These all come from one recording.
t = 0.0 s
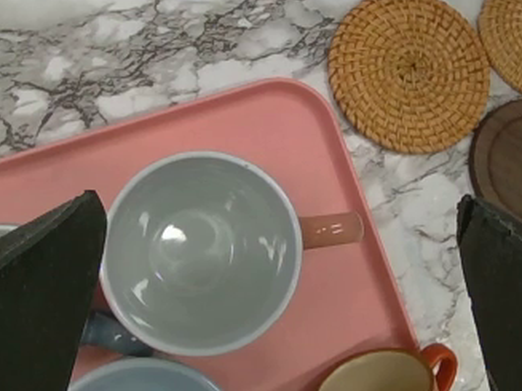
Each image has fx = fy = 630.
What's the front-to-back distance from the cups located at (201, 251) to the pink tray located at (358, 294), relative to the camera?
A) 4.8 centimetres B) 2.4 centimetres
A
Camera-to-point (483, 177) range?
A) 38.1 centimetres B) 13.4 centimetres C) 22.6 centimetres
A
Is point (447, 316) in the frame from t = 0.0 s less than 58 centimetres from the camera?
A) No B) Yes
B
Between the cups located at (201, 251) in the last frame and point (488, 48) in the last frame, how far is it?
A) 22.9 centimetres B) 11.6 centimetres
A
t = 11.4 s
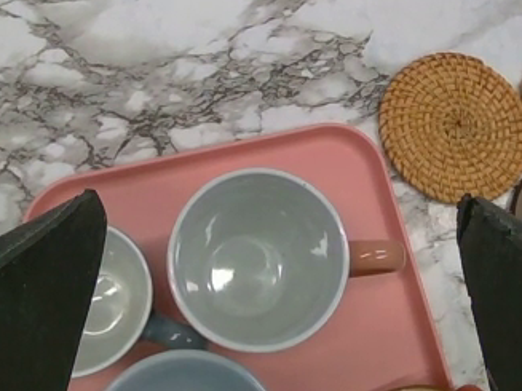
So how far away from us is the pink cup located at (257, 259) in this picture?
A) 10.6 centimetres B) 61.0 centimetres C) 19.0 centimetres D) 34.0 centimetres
D
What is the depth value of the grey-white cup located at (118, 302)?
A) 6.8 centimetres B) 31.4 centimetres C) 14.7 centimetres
B
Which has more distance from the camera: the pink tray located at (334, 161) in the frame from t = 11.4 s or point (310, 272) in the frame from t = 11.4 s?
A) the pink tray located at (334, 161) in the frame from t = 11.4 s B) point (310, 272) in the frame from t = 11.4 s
A
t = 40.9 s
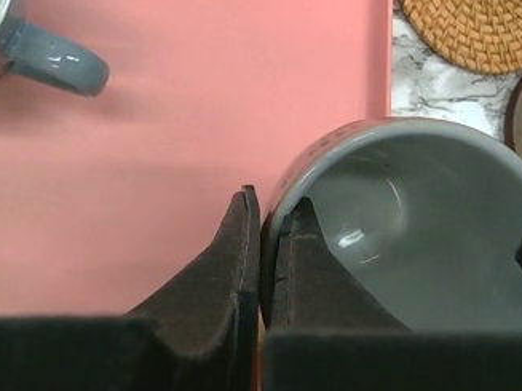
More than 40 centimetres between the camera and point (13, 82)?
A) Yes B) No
B
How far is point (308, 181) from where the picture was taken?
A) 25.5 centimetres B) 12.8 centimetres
B
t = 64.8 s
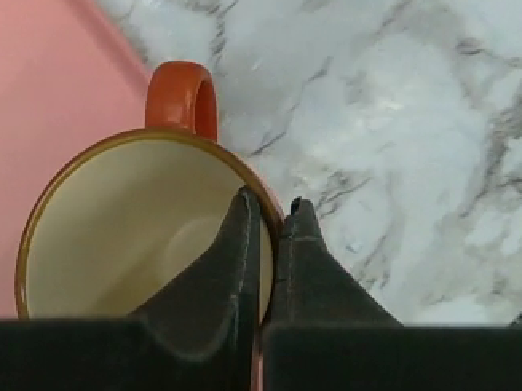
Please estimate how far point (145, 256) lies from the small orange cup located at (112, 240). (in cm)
1.1 centimetres
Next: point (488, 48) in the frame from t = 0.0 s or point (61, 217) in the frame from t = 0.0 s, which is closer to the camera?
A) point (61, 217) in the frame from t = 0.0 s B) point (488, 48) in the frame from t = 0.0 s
A
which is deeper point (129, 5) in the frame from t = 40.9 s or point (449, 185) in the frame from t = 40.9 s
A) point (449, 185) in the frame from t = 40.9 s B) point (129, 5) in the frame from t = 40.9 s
B
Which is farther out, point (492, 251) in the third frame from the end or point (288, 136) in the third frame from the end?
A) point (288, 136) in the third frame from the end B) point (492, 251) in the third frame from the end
A
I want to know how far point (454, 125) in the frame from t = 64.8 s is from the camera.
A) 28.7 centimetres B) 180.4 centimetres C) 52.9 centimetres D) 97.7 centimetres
A
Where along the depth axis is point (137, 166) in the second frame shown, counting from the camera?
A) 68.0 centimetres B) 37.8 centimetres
B
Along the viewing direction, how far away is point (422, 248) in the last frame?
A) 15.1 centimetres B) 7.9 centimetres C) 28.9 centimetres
C
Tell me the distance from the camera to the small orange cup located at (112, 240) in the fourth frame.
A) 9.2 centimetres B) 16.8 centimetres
B
